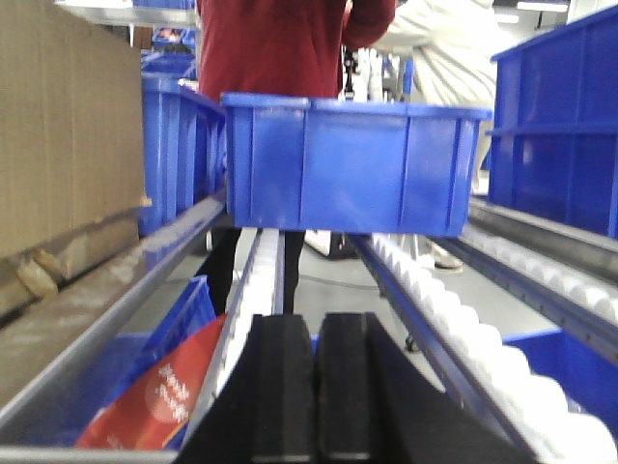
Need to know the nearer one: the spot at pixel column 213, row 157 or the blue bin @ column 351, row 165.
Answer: blue bin @ column 351, row 165
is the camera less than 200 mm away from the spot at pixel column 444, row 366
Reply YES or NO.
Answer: NO
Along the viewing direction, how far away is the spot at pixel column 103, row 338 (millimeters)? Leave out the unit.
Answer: 271
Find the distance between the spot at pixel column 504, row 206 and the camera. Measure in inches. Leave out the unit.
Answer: 37.5
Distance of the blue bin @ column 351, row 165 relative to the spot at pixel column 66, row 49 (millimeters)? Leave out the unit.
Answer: 387
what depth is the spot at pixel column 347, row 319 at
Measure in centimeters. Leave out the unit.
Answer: 11.1
